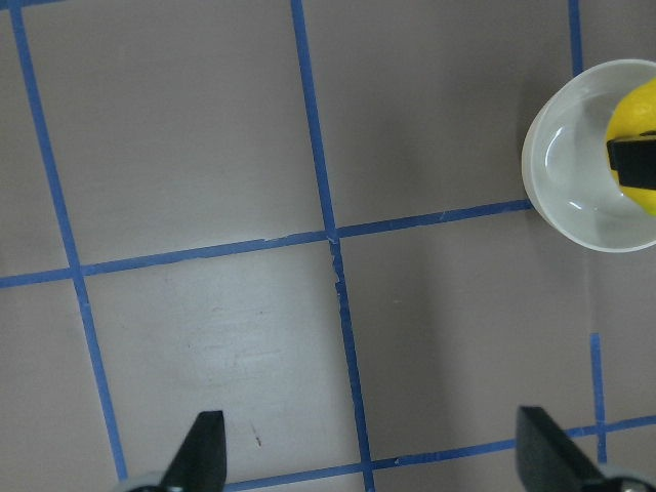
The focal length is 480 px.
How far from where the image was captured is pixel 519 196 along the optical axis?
1.459ft

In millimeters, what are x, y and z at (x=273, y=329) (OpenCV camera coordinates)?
(-55, 78, 453)

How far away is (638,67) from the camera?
36.3cm

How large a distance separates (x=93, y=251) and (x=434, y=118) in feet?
1.094

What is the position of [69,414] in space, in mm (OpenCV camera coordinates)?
(-252, 161, 457)

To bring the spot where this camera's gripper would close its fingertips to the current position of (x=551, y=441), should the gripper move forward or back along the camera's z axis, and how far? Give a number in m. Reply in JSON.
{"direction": "back", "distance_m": 0.038}

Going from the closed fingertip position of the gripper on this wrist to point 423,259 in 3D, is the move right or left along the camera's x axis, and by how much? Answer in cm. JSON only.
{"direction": "right", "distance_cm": 7.5}

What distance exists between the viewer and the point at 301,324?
0.453 meters

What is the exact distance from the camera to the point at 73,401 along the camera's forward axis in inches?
17.92

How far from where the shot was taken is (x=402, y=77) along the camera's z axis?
42.4 cm

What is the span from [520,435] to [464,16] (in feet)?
1.263

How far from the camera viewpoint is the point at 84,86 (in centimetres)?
41.4

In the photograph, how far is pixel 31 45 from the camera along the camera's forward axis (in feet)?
1.335

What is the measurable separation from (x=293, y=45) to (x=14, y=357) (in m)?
0.387

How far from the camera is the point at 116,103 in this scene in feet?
1.369

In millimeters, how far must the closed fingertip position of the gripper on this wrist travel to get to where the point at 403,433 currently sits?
343

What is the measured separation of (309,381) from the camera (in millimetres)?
462

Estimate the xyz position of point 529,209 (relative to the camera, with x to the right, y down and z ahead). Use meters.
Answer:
(0.187, -0.036, 0.447)

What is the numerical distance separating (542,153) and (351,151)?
0.572 feet

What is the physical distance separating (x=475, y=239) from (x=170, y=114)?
11.81 inches

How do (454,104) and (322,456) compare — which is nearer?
(454,104)

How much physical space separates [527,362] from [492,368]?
0.035 metres

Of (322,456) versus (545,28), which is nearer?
(545,28)

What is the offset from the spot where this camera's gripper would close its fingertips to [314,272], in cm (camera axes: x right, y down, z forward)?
(-2.8, -3.5, 28.6)

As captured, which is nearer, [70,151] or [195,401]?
[70,151]
